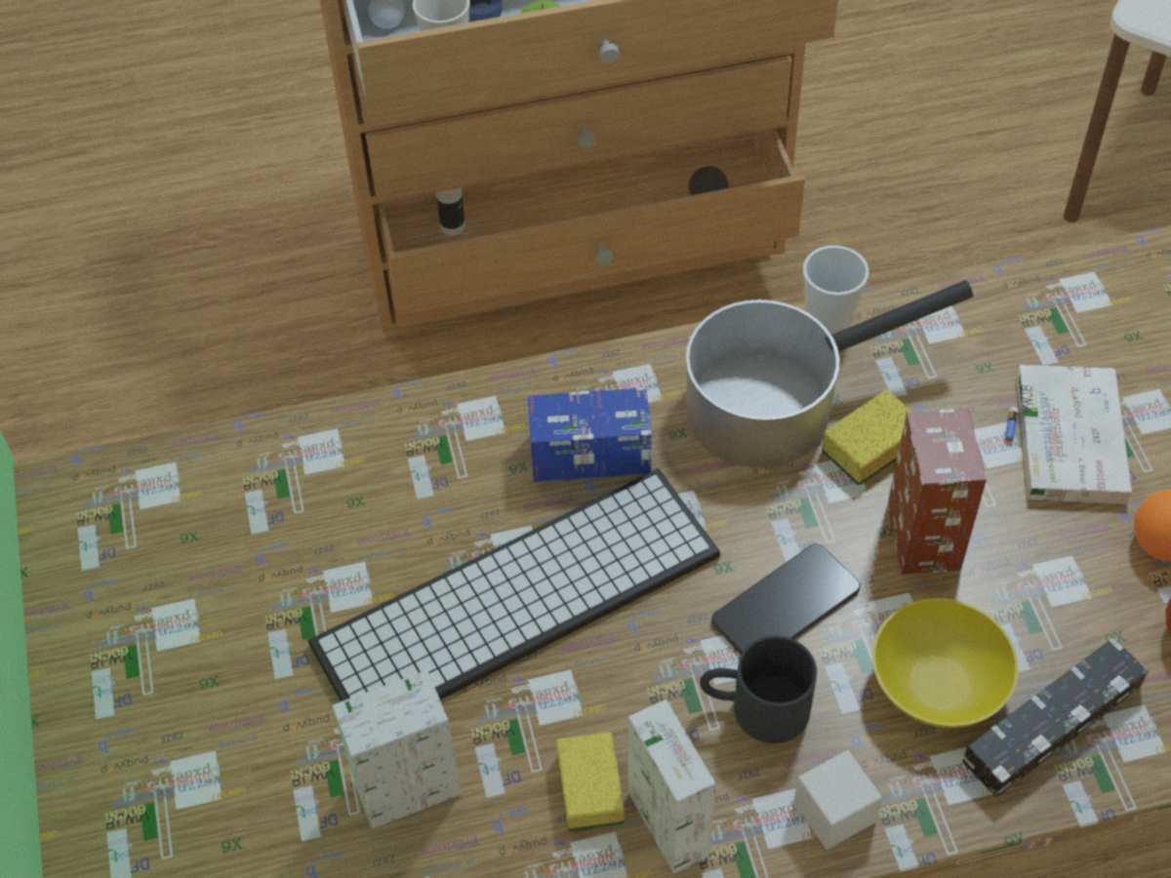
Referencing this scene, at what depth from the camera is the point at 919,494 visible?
1.823 metres

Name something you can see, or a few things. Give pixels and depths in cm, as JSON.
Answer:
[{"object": "mug", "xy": [769, 688], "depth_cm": 186.4}]

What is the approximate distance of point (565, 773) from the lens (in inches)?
70.05

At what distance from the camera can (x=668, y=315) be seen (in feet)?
10.276

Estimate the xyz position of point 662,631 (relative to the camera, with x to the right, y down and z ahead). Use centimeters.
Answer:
(8.1, 20.5, 191.0)

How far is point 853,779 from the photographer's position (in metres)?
1.742

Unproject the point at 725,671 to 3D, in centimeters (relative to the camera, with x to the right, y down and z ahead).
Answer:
(14.0, 23.3, 179.9)

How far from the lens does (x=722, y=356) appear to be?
211.4cm

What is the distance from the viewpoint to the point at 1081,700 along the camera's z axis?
1811mm

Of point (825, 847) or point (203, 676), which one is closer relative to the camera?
point (825, 847)

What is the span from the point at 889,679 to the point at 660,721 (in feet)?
1.012

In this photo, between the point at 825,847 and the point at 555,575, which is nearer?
the point at 825,847

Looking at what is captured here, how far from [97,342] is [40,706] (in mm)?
1356

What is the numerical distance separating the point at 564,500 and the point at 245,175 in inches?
62.11

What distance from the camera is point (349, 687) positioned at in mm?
1860

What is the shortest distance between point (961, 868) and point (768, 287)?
110.0cm

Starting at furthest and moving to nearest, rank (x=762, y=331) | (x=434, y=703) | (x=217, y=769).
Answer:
(x=762, y=331)
(x=217, y=769)
(x=434, y=703)

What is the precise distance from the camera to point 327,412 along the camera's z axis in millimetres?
2092
